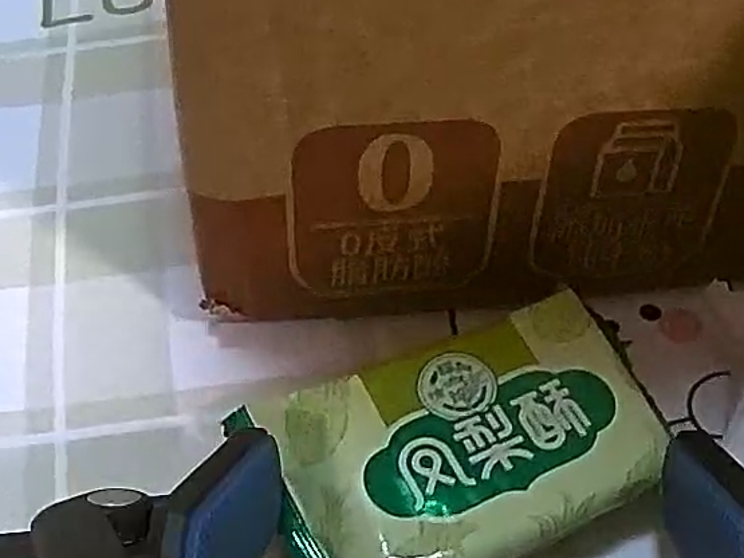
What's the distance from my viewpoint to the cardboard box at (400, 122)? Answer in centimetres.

16.1 centimetres

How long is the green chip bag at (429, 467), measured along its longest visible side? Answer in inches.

2.6 inches

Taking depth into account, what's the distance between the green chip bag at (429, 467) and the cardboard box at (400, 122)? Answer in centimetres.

5.6 centimetres

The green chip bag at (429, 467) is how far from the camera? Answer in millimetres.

159 millimetres

